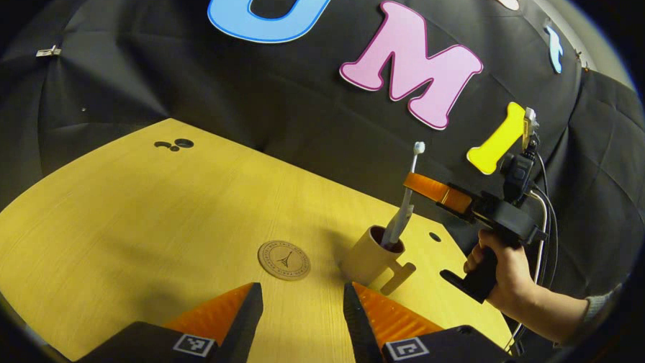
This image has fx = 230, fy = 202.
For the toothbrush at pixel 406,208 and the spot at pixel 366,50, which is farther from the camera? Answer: The spot at pixel 366,50 is deeper.
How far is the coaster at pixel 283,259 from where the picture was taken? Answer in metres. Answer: I'd estimate 0.356m.
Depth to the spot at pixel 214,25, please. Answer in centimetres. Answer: That's 40.8cm.
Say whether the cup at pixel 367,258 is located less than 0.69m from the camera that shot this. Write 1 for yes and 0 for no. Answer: 1
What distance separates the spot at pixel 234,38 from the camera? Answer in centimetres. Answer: Its depth is about 44.3cm.
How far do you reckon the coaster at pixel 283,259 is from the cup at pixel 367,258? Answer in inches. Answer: Roughly 5.5in.
